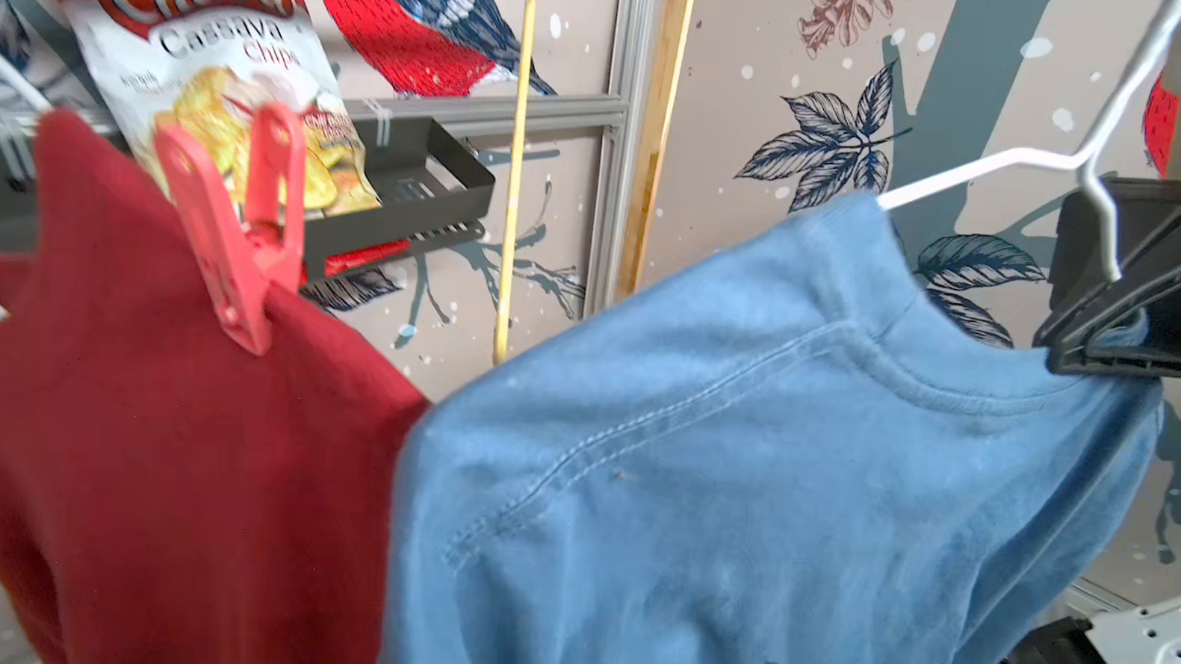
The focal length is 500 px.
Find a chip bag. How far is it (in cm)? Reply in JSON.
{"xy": [200, 44], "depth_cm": 36.5}
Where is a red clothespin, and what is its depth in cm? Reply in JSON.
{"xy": [250, 255], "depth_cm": 11.0}
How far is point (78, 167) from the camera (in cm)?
12.7
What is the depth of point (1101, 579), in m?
0.675
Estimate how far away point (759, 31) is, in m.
0.680
